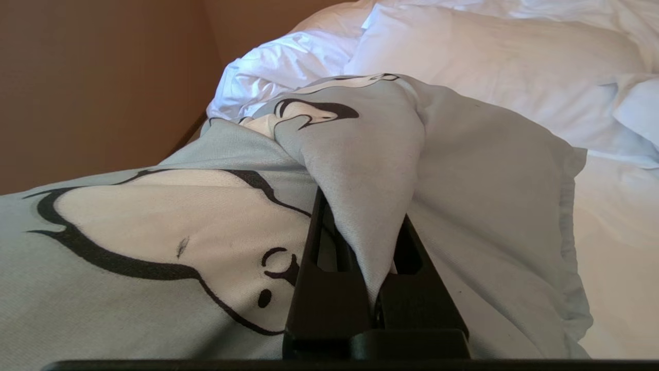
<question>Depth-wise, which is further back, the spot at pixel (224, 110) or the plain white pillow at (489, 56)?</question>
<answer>the spot at pixel (224, 110)</answer>
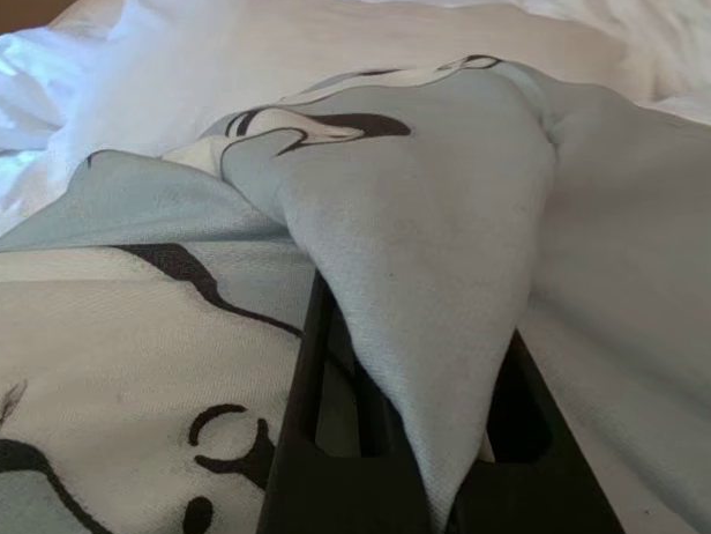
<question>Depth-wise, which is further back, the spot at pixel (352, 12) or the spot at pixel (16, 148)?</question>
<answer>the spot at pixel (16, 148)</answer>
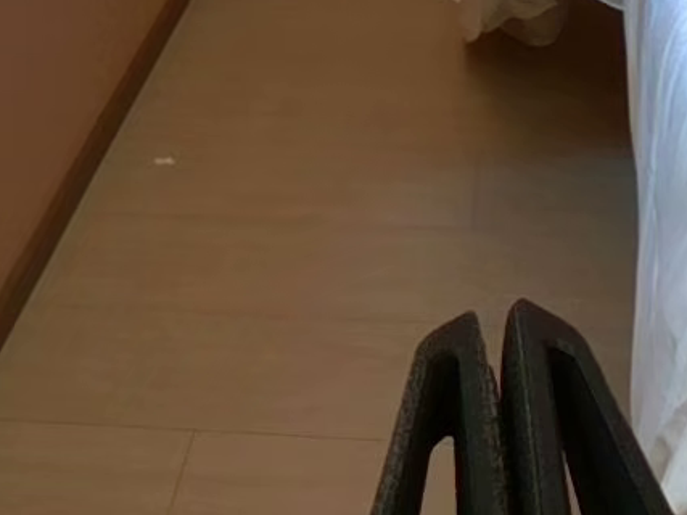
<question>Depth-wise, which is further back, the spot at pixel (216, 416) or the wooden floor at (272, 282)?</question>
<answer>the wooden floor at (272, 282)</answer>
